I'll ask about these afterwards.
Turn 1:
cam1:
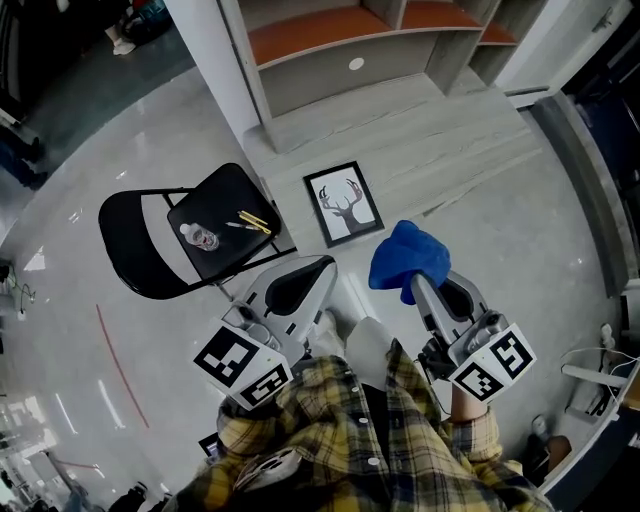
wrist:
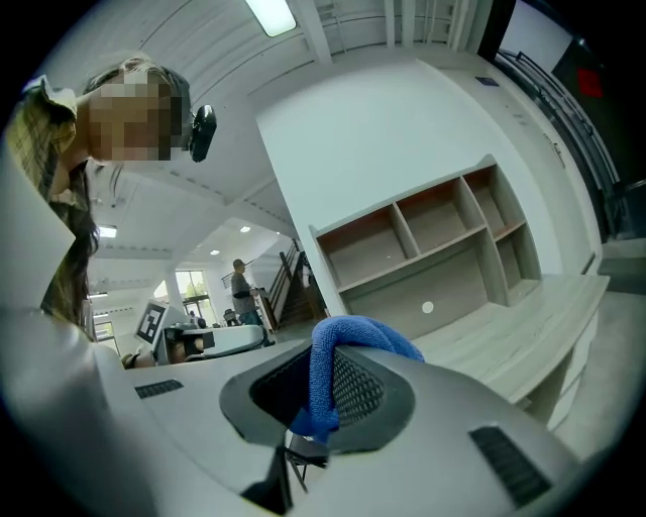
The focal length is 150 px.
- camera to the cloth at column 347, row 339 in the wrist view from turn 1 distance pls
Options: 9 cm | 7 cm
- 9 cm
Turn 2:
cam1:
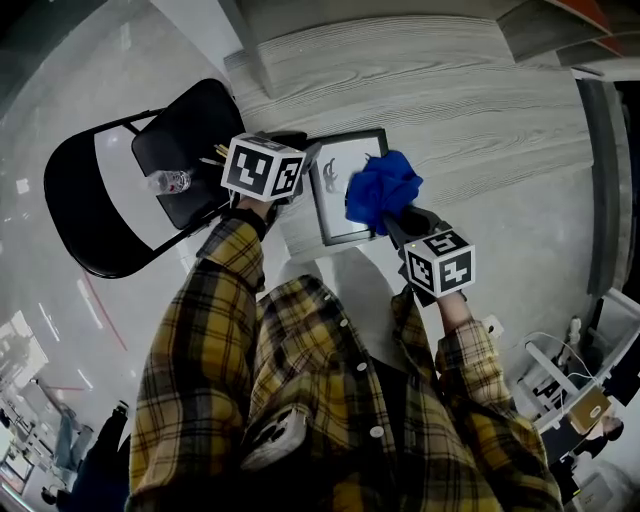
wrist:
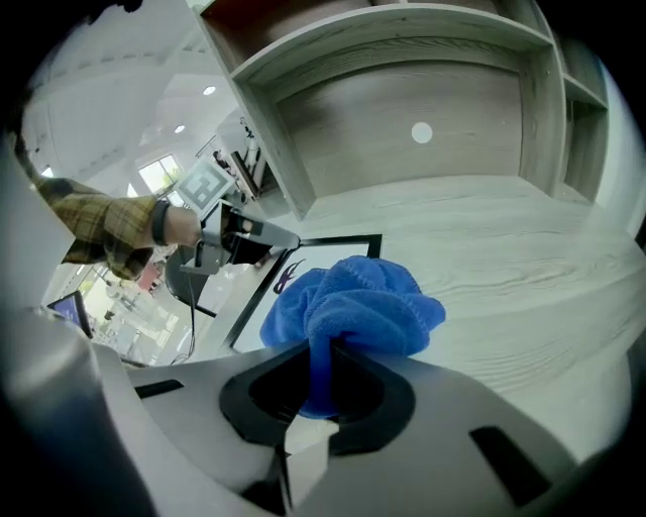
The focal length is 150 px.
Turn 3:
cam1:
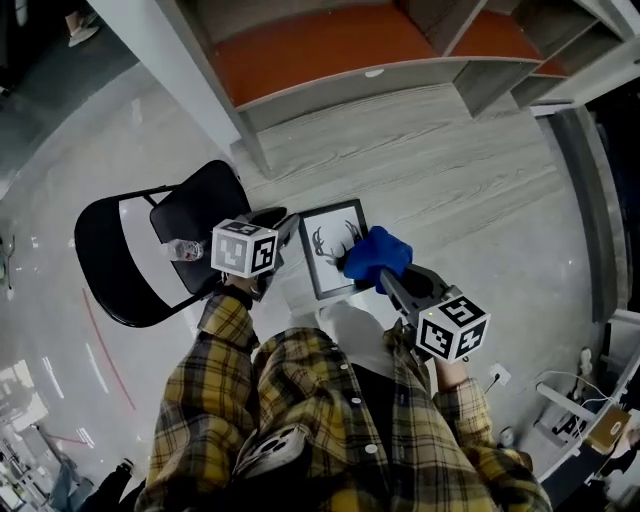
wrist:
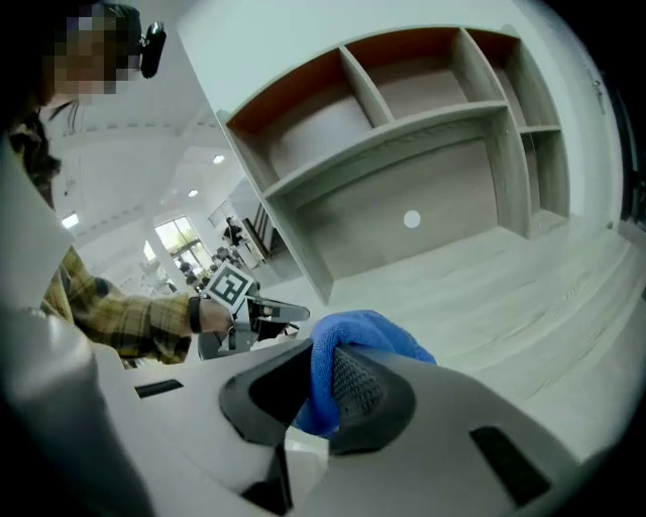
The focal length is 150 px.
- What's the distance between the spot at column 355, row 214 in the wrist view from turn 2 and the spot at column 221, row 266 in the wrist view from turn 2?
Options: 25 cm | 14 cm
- 25 cm
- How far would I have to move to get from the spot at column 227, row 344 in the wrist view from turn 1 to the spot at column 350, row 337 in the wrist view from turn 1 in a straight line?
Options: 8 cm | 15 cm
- 15 cm
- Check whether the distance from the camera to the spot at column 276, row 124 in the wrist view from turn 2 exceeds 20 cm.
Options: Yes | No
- Yes
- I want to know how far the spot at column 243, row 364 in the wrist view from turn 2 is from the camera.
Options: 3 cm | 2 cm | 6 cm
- 6 cm
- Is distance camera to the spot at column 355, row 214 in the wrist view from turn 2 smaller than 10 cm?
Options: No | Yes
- No
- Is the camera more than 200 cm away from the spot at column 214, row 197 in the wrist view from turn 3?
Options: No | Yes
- Yes
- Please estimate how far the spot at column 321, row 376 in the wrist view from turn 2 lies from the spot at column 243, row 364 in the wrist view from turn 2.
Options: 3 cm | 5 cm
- 5 cm
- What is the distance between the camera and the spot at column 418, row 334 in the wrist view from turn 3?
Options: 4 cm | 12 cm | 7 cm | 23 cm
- 23 cm
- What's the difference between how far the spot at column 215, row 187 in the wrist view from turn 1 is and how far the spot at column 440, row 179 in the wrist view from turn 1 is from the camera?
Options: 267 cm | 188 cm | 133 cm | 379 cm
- 133 cm
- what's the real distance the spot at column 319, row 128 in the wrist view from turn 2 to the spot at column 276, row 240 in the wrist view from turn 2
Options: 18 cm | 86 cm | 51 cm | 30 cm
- 30 cm
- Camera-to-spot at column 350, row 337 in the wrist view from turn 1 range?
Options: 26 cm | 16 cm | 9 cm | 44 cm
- 9 cm
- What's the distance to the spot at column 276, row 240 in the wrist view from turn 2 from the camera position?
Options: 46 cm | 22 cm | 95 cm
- 22 cm
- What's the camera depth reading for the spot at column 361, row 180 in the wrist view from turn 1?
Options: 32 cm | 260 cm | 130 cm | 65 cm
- 65 cm
